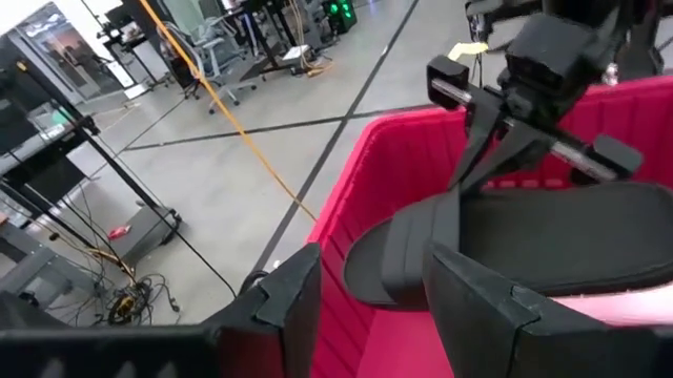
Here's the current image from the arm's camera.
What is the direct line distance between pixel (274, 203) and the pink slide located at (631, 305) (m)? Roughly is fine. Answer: 2.18 m.
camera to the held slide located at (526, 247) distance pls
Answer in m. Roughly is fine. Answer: 0.25 m.
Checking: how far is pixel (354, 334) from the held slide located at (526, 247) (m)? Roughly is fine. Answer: 0.29 m.
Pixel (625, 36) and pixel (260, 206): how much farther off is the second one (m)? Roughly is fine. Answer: 2.14 m.
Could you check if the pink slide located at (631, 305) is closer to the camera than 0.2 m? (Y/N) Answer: N.
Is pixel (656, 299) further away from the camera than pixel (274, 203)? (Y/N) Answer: N.
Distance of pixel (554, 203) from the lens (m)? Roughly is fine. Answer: 0.26 m.
